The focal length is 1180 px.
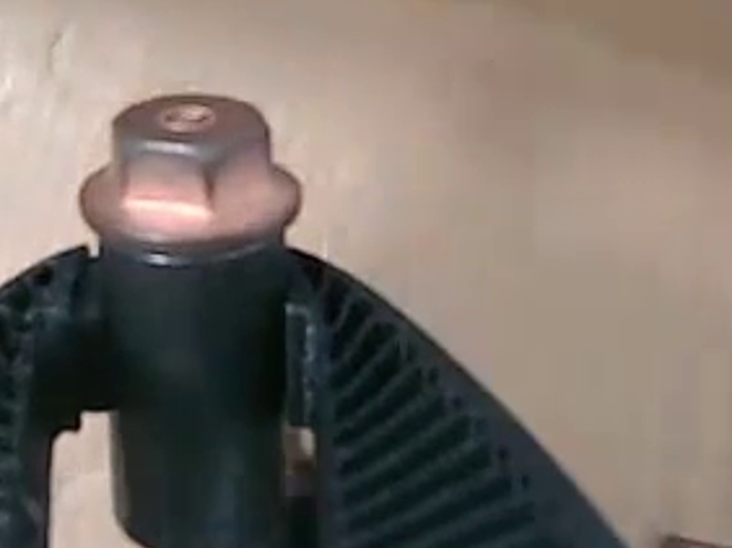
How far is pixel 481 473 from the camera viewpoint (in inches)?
4.07

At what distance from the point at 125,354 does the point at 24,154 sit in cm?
5.6

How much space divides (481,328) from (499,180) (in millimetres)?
21

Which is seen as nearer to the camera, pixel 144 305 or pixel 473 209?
pixel 144 305

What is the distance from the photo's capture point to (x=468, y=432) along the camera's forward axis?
0.354 ft

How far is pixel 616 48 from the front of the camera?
0.569 ft

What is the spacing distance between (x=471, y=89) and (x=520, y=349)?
38 millimetres

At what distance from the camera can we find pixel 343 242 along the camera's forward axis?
16.8 cm

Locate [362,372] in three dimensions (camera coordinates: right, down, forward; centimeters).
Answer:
(0.0, 0.9, 11.5)

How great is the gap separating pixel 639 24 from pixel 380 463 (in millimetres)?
92

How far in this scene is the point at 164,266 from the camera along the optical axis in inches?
4.58

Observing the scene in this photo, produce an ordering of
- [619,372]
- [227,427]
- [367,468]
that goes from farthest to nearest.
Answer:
[619,372], [227,427], [367,468]

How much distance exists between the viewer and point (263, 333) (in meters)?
0.124

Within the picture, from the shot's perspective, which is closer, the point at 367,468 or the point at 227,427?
the point at 367,468

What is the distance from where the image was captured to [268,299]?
0.123 meters

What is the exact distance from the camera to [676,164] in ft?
0.572

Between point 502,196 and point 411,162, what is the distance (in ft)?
0.045

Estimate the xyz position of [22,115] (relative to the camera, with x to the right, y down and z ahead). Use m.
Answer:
(-0.050, -0.023, 0.167)

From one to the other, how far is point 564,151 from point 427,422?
0.246 feet

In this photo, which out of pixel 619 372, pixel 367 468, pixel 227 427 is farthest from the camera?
pixel 619 372

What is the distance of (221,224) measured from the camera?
116 millimetres

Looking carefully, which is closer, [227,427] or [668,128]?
[227,427]

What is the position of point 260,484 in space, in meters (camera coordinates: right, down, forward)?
(-0.012, 0.023, 0.132)
